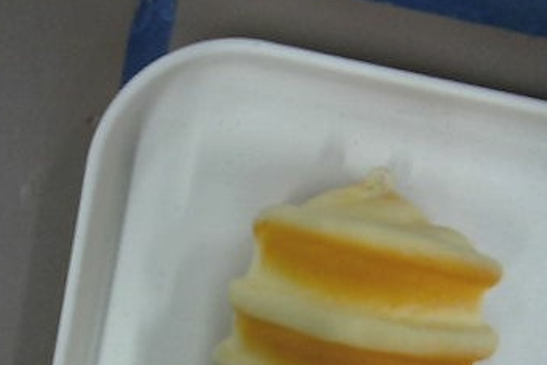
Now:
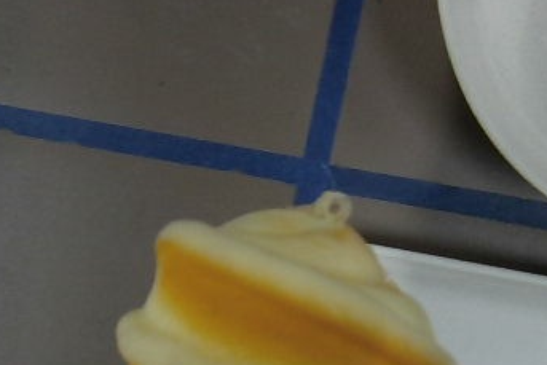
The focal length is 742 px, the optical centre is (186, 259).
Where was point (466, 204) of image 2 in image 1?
out of view
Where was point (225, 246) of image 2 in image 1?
moved
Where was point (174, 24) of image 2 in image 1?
out of view
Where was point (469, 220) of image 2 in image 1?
[411, 18]
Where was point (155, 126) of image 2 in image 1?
out of view
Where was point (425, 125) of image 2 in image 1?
out of view
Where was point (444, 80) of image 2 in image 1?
out of view
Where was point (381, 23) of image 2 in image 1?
out of view
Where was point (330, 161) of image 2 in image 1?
out of view
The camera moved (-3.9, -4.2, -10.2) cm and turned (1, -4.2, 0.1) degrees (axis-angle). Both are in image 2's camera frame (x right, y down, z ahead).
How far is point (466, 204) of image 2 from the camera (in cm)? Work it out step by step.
In image 1: out of view, so can't triangulate
Depth by eye ≈ 27.9 cm
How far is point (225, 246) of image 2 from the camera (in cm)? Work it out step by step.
In image 1: it moved, so can't triangulate
Depth by eye ≈ 13.9 cm
